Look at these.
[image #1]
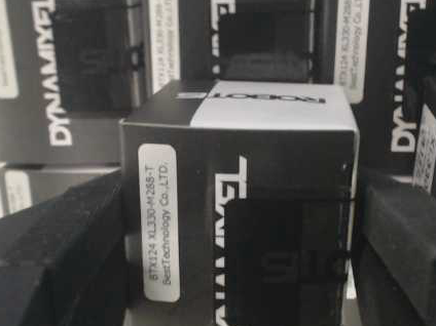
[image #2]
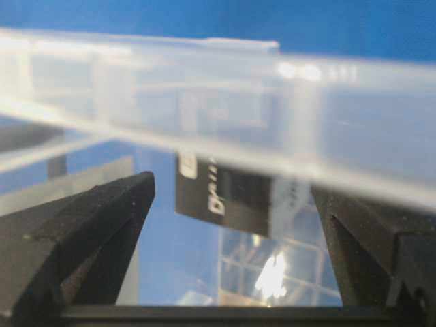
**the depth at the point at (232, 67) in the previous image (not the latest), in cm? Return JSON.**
{"answer_cm": 17.7}

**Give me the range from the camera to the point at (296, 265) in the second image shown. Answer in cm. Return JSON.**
{"answer_cm": 23.2}

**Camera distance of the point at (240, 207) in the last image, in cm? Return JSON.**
{"answer_cm": 17.8}

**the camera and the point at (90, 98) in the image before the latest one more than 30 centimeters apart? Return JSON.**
{"answer": false}

